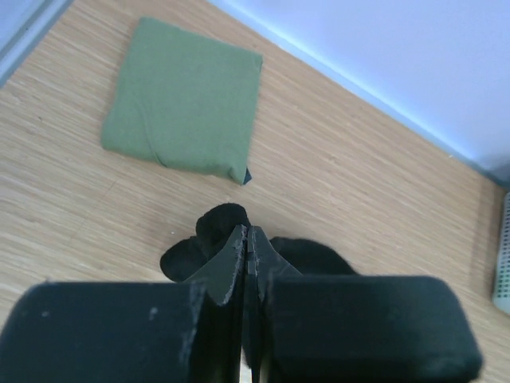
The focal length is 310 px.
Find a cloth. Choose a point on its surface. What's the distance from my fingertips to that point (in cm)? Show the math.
Where the fingertips would meet: pixel (248, 231), depth ≈ 14.9 cm
Cloth: pixel (181, 115), depth ≈ 45.3 cm
Forward = object depth - fingertip depth = 45.3 - 14.9 = 30.4 cm
Right of the fingertips ≈ -10.5 cm
Down from the fingertips ≈ -13.1 cm
Total distance = sqrt(forward^2 + right^2 + down^2) = sqrt(30.4^2 + (-10.5)^2 + (-13.1)^2) = 34.7 cm
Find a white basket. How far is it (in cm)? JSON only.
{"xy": [498, 295], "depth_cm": 62.0}
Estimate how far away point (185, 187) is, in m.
0.463
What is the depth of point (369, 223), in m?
0.569
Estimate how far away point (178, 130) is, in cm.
44.5
